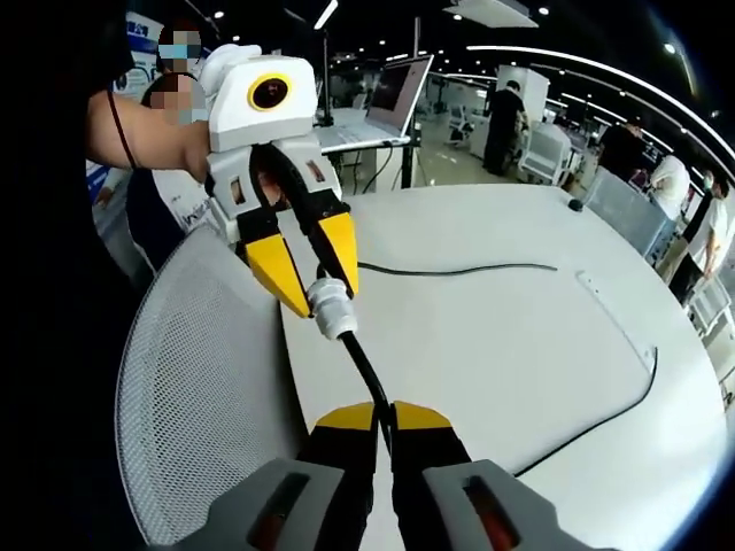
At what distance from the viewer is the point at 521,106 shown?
2.15 m

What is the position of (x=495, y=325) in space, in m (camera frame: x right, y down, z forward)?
(0.176, 0.060, 0.326)

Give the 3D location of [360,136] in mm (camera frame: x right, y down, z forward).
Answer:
(-43, -389, 548)

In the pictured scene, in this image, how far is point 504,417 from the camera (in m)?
0.23

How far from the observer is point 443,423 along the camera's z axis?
8.0 centimetres

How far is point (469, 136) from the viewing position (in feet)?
11.40

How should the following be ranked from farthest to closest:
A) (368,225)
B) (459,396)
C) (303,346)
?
(368,225) → (303,346) → (459,396)

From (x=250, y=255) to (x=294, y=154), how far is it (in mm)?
85

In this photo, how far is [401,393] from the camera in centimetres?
25.9

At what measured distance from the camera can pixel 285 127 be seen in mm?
142

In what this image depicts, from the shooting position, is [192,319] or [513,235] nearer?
[192,319]

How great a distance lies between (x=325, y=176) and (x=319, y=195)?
19 millimetres

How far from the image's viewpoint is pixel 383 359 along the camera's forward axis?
0.951 feet

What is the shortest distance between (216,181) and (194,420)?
200 mm

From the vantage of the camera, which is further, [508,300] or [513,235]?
[513,235]

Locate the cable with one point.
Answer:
(362, 362)

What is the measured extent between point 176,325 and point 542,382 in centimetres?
44.2

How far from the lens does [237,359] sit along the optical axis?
23.8cm

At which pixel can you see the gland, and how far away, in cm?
(331, 311), 12.1 cm
